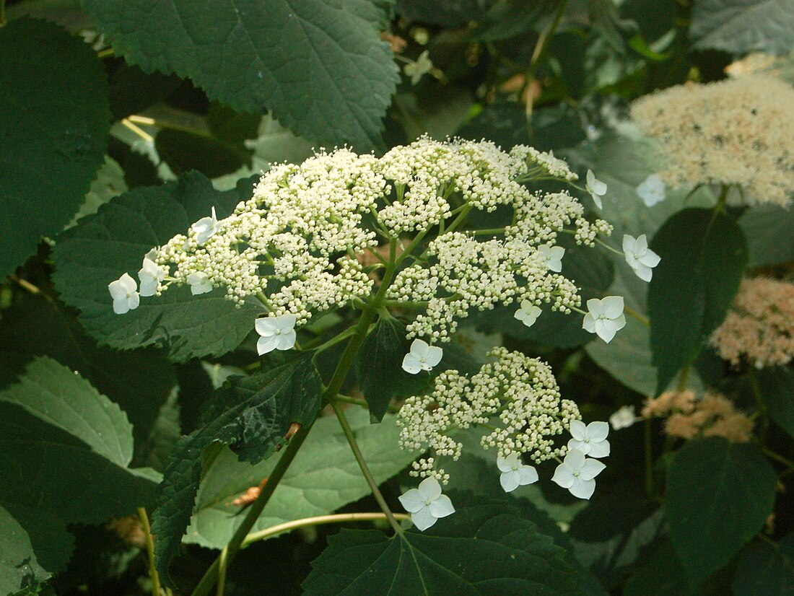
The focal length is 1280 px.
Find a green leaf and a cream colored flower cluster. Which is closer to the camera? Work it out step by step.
Green leaf: at (300, 481), depth: about 42.9 cm
Cream colored flower cluster: at (492, 405), depth: about 32.6 cm
Depths: 32.6 < 42.9
Closer: cream colored flower cluster
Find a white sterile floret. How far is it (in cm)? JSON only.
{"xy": [426, 504], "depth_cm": 33.1}
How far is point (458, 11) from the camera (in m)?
0.57
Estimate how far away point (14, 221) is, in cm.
38.7
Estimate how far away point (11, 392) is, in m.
0.41
